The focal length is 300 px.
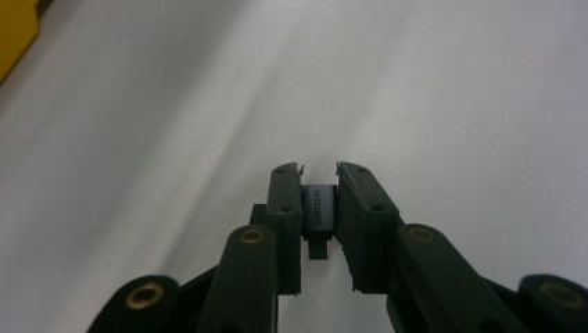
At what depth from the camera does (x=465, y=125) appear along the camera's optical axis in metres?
0.124

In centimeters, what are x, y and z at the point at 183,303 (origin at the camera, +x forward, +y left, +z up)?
(5.9, 2.2, -2.7)

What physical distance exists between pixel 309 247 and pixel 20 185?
0.127 m

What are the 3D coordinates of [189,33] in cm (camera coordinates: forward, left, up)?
(13.9, 4.9, 6.2)

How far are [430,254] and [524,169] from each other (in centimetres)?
8.6

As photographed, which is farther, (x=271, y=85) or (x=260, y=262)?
(x=271, y=85)

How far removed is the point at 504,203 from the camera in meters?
0.116

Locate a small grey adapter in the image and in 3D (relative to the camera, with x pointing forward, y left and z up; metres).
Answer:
(319,208), at (0.092, -0.008, -0.013)

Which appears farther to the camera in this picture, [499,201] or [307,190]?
[499,201]

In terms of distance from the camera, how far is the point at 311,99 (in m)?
0.129

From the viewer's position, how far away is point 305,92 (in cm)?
13.0

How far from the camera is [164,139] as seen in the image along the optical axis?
0.129 metres

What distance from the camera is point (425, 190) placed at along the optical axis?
0.119m

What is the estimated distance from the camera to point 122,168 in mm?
127

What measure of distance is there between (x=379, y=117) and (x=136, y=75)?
4.32 inches

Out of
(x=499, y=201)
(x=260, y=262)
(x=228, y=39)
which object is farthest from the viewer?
(x=228, y=39)

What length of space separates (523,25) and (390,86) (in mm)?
66

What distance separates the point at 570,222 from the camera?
114 millimetres
